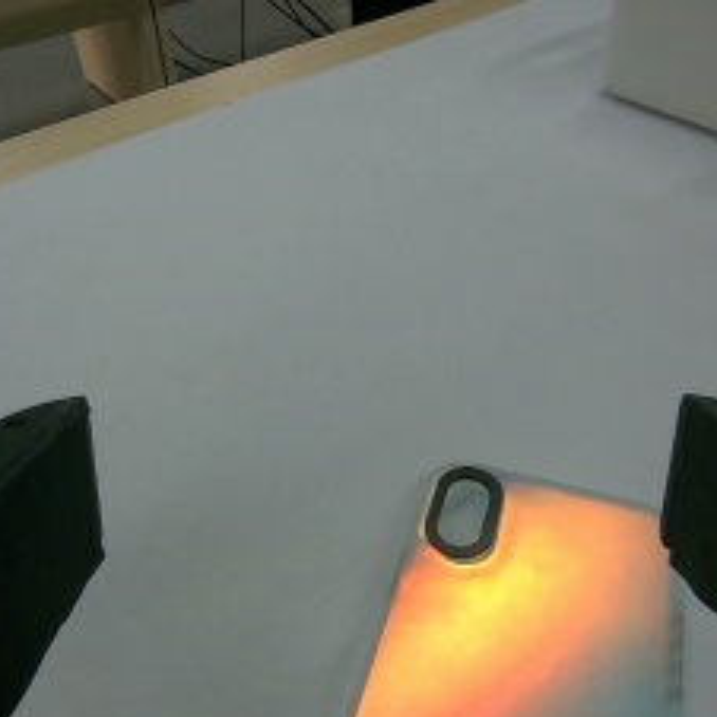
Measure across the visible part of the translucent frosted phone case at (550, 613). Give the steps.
True span: about 7.9 cm
Edge pixels: (388, 613), (674, 613)
Span in pixels = 674 - 388 = 286 px
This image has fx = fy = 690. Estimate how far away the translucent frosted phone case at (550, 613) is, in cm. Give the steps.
Depth = focal length * true span / span in pixels = 690 * 7.9 / 286 = 19.1 cm
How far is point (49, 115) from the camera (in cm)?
199.9
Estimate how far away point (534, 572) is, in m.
0.20
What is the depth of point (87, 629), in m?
0.19
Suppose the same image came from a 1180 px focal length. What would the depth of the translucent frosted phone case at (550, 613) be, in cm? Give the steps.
Depth = focal length * true span / span in pixels = 1180 * 7.9 / 286 = 32.6 cm
